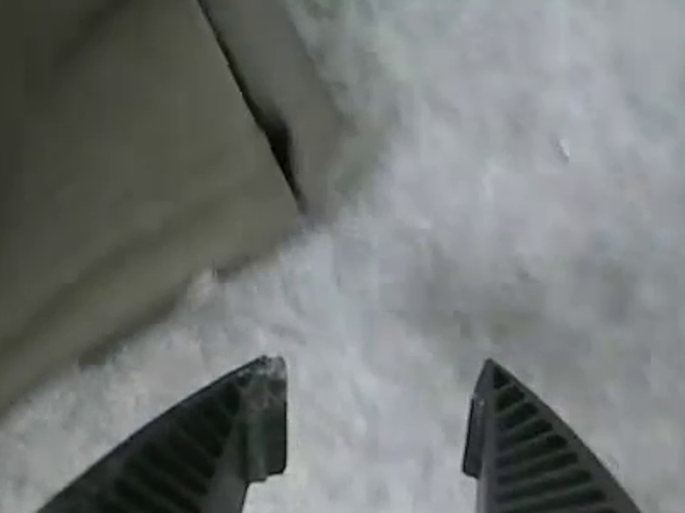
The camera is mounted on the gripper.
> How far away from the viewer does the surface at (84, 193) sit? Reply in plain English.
Estimated at 6.6 inches.
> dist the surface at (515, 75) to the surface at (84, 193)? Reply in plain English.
Approximately 3.9 inches.
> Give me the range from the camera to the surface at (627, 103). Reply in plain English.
Around 7.0 inches.
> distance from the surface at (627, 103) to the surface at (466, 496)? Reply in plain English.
I'd say 4.1 inches.
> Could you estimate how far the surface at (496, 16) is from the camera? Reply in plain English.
The surface at (496, 16) sits about 6.8 inches away.
